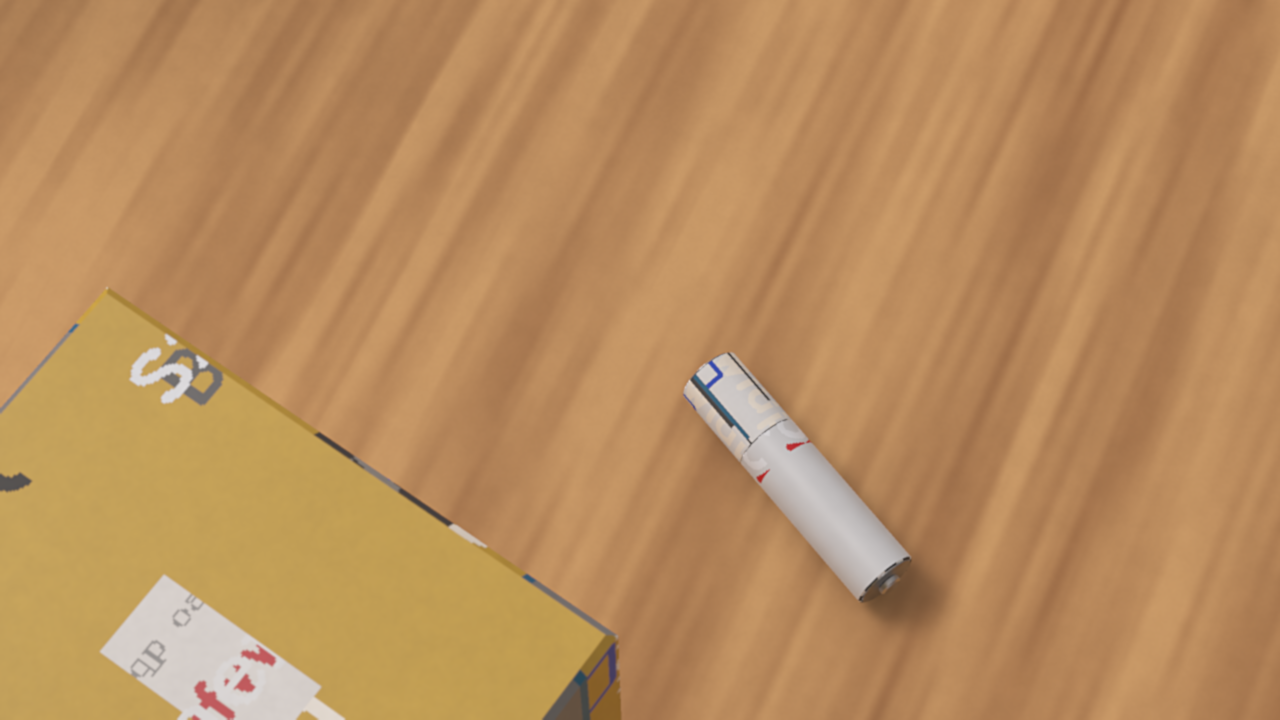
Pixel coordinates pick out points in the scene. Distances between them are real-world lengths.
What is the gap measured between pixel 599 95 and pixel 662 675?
0.102 m

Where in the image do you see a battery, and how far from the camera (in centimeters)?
(797, 477), 41.1 centimeters

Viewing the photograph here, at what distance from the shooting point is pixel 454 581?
242mm

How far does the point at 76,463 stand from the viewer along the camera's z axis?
247mm

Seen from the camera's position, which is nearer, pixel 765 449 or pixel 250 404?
pixel 250 404

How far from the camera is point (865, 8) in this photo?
1.501 ft

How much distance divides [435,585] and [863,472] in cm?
18.9

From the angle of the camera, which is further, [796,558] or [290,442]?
[796,558]

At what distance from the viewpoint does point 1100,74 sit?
0.452m

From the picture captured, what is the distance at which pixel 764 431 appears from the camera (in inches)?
16.31

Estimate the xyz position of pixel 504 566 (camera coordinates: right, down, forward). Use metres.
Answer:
(-0.012, 0.019, 0.242)

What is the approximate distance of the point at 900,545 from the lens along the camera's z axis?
40.9 cm

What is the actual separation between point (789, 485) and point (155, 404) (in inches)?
6.95

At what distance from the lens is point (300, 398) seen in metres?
0.428

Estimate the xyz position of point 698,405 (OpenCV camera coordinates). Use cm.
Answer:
(0.9, 0.7, 42.0)

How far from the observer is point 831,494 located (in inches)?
16.14

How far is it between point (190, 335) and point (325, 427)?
1.09 inches
